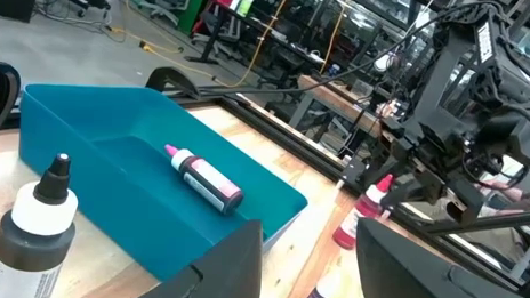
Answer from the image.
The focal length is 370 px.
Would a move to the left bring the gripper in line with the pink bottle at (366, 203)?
nope
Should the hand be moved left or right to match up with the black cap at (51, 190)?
It's left for the black cap at (51, 190).
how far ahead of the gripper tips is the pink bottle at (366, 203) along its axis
Estimated 369 mm.
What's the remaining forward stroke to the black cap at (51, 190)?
67 mm forward.
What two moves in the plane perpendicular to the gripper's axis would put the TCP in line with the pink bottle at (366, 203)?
It's 108 mm right and 158 mm down in the gripper's frame.
